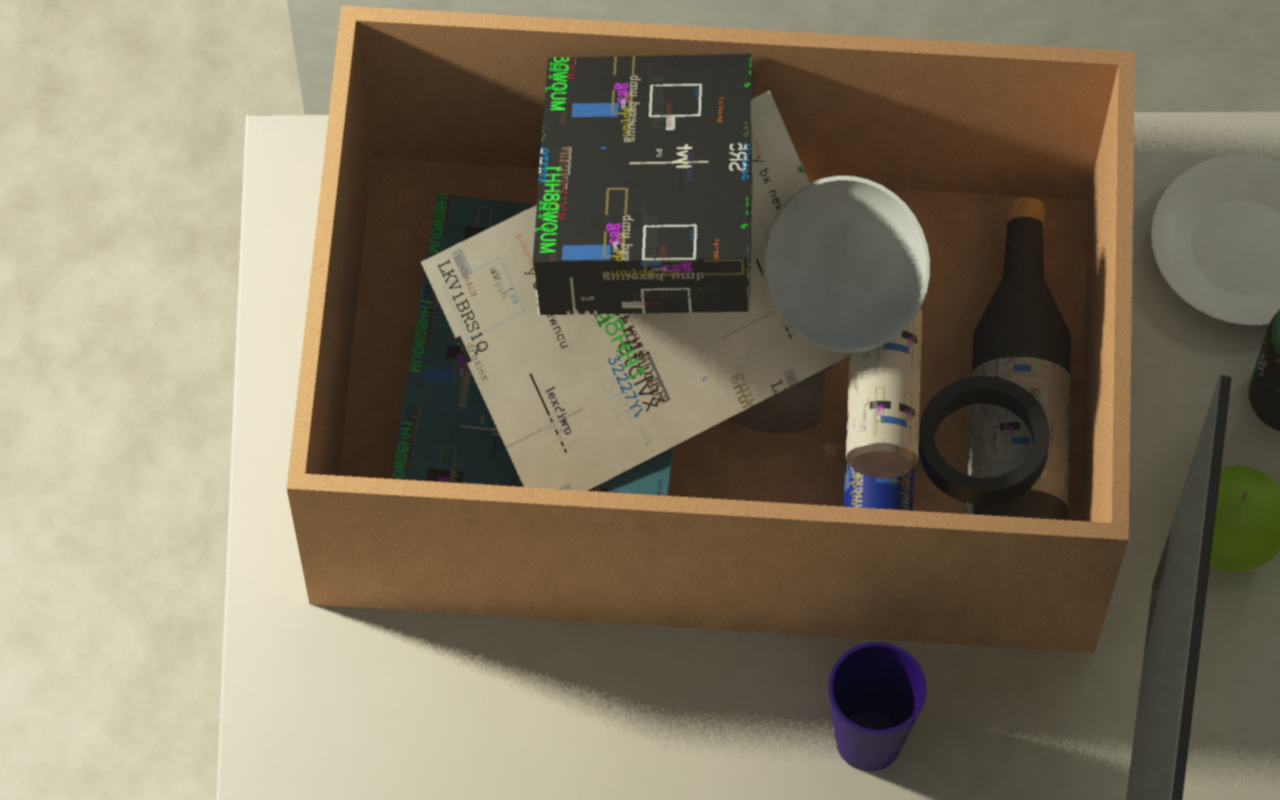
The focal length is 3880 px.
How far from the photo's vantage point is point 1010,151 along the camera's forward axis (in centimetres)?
304.5

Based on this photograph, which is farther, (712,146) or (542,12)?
(542,12)

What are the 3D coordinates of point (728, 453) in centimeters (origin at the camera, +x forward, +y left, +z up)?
(301.4, -6.9, -4.2)

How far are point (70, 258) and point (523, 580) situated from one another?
4.326 feet

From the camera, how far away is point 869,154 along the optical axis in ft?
10.052

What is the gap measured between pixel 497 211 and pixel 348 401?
0.189 metres

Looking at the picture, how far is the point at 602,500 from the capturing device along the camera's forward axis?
2760mm

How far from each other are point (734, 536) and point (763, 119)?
0.333 metres

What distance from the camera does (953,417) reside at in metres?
3.028

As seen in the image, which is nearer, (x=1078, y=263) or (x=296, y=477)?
(x=296, y=477)

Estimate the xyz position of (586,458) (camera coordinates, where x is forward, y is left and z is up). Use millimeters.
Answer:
(2893, 40, -44)

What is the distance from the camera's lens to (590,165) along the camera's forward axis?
285.6 centimetres

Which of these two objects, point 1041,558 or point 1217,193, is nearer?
point 1041,558

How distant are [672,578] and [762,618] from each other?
97mm

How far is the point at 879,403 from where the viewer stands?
286.3 cm

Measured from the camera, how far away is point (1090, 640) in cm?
292.5

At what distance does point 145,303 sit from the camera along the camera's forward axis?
4.051m

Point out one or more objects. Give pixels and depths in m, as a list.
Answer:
- bottle (1028, 359): 2.965 m
- can (885, 406): 2.861 m
